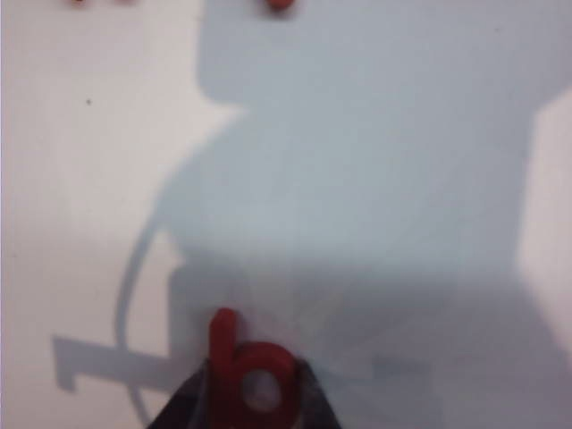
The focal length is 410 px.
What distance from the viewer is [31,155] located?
0.352 feet

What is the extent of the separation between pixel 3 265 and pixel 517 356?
0.137 metres

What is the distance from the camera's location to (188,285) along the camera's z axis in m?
0.104

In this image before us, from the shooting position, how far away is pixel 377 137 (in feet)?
0.276

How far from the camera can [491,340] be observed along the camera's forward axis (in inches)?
3.44

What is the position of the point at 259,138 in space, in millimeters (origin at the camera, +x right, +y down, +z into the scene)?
(-7, -17, 91)

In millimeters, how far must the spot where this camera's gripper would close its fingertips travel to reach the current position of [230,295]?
19

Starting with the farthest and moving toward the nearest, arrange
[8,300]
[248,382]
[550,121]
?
[8,300] > [248,382] > [550,121]

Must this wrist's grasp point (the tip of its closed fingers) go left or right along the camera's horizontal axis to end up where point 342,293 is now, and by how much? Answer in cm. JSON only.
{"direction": "right", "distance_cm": 2.1}

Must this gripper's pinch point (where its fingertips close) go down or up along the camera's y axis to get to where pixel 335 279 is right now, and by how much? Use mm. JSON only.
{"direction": "up", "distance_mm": 22}

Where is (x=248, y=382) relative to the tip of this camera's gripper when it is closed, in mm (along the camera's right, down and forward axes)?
(-1, 4, 2)

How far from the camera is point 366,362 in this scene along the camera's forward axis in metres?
0.096

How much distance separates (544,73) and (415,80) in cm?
2.3

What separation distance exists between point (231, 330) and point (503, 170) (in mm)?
66

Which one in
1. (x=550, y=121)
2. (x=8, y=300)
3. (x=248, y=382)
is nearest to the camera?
(x=550, y=121)

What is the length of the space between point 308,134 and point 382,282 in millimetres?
37

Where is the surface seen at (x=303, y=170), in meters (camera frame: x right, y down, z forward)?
(0.003, -0.009, 0.090)

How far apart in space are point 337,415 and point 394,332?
0.027m

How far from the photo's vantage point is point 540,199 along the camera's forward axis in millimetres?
79

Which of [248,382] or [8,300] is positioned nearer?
[248,382]

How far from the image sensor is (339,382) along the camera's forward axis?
0.324 feet

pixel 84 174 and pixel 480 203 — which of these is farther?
pixel 84 174

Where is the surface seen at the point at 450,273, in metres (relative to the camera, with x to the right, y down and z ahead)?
(0.034, 0.013, 0.086)

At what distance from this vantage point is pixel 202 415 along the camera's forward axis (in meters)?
0.086

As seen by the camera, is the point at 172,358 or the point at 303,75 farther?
the point at 172,358

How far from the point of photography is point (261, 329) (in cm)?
10.1

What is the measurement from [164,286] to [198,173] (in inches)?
1.26
